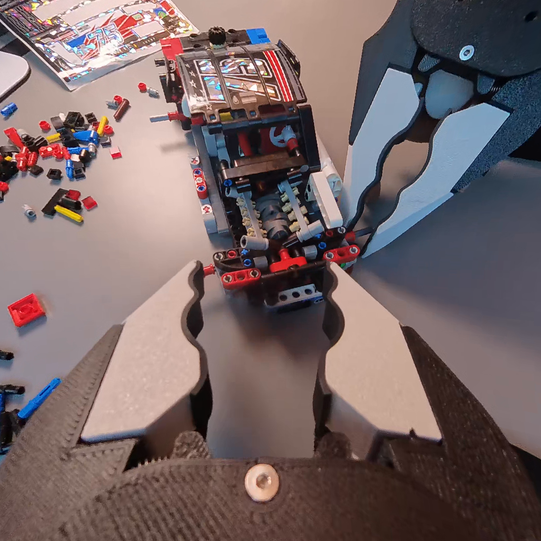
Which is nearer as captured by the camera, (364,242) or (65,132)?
(364,242)

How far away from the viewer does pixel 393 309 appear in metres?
0.191

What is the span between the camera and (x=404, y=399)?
6.7cm

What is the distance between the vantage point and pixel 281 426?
0.153 m

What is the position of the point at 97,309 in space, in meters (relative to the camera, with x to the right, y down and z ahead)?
(-0.113, 0.026, 0.181)

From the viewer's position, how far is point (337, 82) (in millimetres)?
309

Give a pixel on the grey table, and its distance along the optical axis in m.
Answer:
(474, 317), 0.190 m

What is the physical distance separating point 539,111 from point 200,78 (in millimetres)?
181

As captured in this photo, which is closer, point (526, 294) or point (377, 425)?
point (377, 425)

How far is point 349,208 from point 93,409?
174mm

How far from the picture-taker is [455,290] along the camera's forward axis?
199mm

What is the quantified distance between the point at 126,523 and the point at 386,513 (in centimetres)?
4.2

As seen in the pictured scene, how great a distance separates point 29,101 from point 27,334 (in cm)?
23.5

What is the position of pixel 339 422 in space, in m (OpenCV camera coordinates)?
(0.017, 0.038, 0.068)

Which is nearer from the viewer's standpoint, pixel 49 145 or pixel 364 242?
pixel 364 242

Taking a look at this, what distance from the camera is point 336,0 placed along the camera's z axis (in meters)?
0.390

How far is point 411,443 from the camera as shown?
0.058 m

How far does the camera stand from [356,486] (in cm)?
4.7
